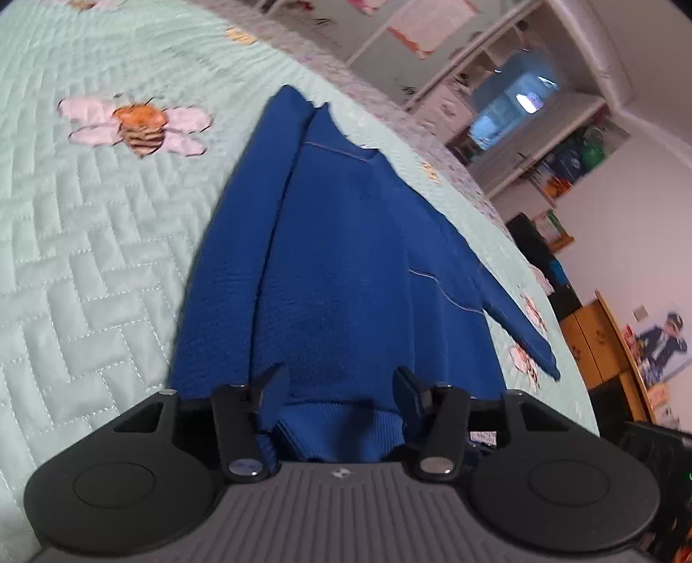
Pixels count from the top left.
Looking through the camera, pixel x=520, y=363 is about 42.1 centimetres away.
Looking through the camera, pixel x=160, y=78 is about 25.2 centimetres away.
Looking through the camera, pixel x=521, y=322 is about 51.9 centimetres away.
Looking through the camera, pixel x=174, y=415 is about 7.4 centimetres away.
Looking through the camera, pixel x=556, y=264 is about 197.7 centimetres away.
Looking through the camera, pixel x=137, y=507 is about 4.3 centimetres away.
